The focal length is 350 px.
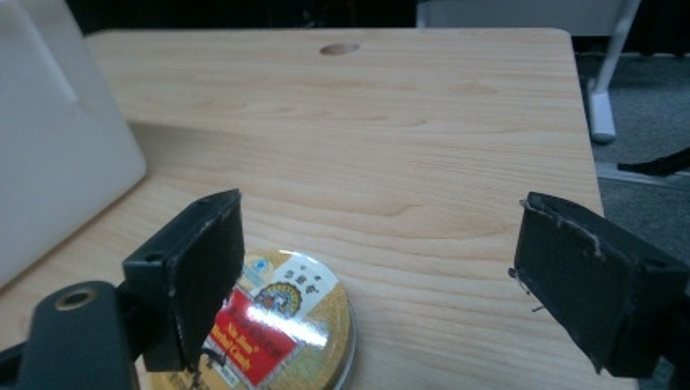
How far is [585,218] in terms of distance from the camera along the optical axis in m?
0.077

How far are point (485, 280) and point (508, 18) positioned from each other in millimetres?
1389

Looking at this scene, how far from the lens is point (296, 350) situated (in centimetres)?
11.6

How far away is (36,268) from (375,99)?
0.257 m

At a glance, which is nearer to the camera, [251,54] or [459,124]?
[459,124]

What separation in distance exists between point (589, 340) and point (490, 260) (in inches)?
3.67

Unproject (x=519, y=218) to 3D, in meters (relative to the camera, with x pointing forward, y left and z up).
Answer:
(0.181, -0.091, -0.012)

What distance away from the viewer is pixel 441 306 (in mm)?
147

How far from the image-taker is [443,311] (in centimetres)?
14.6

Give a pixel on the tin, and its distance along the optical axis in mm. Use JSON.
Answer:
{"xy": [277, 324], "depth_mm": 124}

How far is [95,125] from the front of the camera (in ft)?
0.657

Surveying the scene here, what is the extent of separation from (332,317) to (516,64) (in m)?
0.315

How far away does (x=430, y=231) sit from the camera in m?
0.181

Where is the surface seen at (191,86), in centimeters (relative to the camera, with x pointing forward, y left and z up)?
(38.3, 16.6, 11.9)

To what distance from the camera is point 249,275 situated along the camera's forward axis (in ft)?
0.465

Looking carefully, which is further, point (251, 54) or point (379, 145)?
point (251, 54)

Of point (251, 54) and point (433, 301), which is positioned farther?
point (251, 54)

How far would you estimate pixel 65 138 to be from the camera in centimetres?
18.6
